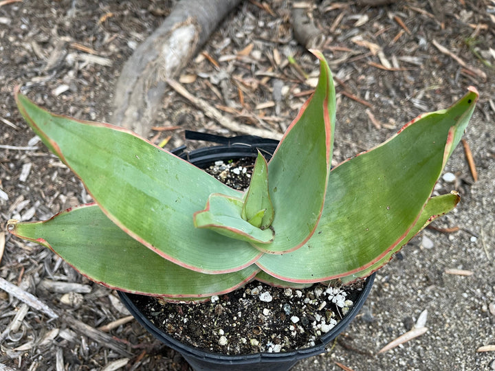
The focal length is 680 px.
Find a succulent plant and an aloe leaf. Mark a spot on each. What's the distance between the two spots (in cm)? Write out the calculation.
Succulent plant: at (255, 222), depth ≈ 42.5 cm
Aloe leaf: at (122, 257), depth ≈ 42.9 cm
Offset across the image ≈ 8.7 cm
Depth offset = 42.9 - 42.5 = 0.4 cm
Total distance = √(offset across the image² + depth offset²) = √(8.7² + 0.4²) = 8.7 cm
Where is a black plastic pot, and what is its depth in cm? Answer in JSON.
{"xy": [247, 360], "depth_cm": 43.8}
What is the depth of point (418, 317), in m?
0.592
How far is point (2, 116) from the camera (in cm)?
64.9
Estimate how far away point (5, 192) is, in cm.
61.1
